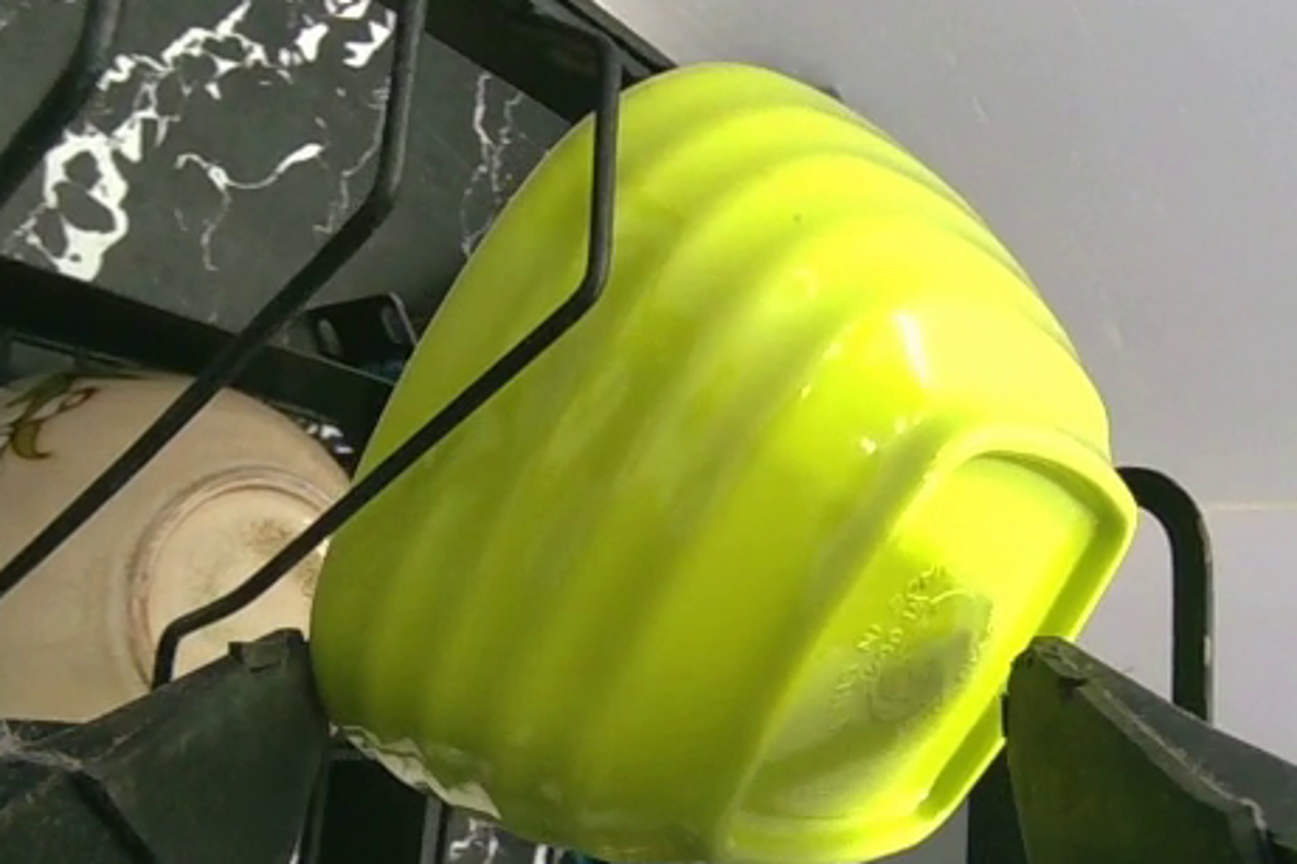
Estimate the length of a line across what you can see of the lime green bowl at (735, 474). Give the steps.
True size ~ 8.5 cm
Edges: (515, 832), (948, 184)
Size in the image = sqrt((948 - 515)**2 + (832 - 184)**2) = 779 px
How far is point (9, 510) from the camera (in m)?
0.247
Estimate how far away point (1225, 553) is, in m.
0.746
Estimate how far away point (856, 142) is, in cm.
13.3
